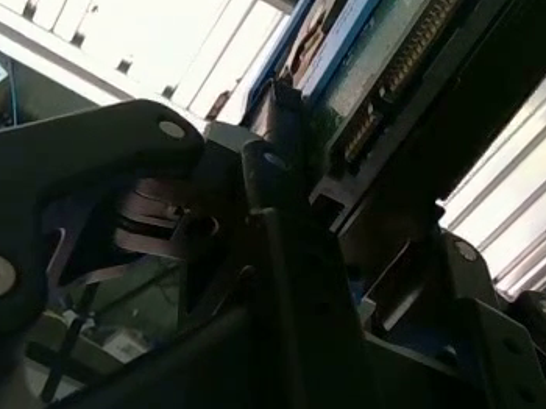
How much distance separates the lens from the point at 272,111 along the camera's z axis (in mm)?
148

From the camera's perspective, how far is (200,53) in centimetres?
48.7

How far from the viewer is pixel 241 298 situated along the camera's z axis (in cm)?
9.2

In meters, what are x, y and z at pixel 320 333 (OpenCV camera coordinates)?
(0.006, 0.016, 0.078)

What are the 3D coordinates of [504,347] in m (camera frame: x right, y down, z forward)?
(0.035, 0.022, 0.094)

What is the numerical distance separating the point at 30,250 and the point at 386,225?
73 mm

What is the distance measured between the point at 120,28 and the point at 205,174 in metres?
0.402

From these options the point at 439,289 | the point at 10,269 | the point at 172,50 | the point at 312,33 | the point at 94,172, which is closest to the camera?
the point at 10,269

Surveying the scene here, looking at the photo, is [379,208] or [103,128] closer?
[103,128]

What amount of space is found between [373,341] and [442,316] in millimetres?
26

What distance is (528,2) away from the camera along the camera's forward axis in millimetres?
101

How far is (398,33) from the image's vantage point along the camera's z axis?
119mm

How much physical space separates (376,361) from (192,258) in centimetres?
3.9

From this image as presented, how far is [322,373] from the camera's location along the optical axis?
0.238ft

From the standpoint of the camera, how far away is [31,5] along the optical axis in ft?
1.559

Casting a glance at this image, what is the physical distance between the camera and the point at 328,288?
8.7 centimetres

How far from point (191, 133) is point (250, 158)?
0.038 ft

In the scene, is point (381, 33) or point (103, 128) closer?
point (103, 128)

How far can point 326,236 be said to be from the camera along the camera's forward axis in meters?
0.099

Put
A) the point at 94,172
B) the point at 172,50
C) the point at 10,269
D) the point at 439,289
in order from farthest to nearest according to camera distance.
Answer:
the point at 172,50, the point at 439,289, the point at 94,172, the point at 10,269

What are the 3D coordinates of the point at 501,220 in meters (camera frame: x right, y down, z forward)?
(0.211, 0.015, 0.564)

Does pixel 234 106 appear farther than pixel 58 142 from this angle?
Yes

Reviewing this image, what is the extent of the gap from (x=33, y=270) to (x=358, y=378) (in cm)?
4.0
